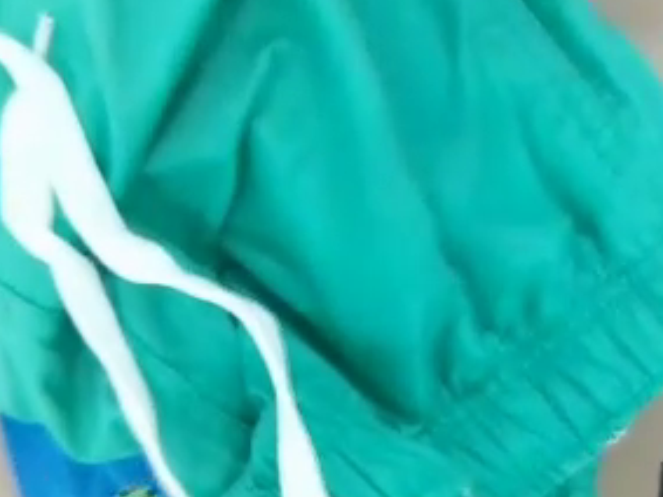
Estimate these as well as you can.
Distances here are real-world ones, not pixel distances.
So how far is the point at [172, 287] from the point at [633, 364]? A rough figure will do. Answer: approx. 128 millimeters
Could you estimate how far the point at [394, 31] is from the camera? A rough figure will do. Answer: approx. 222 millimeters
Q: distance between the point at [286, 477] and the point at [500, 488]? A rough figure will do. Answer: approx. 63 millimeters
Is the point at [633, 364] more in the foreground than the point at [172, 287]? Answer: no
Work out how far the point at [568, 29] is from the camera's viewpoint. A rough figure will do. Answer: approx. 226 millimeters
Work out how far the point at [228, 420] is from the camera's viewpoint. A rough figure will do. Answer: approx. 201 millimeters
Give me the range from the camera to the point at [286, 477]. A rough figure will do. Answer: approx. 187 millimeters
What depth does the camera see the point at [500, 488] at? A rough figure will do. Answer: approx. 216 millimeters
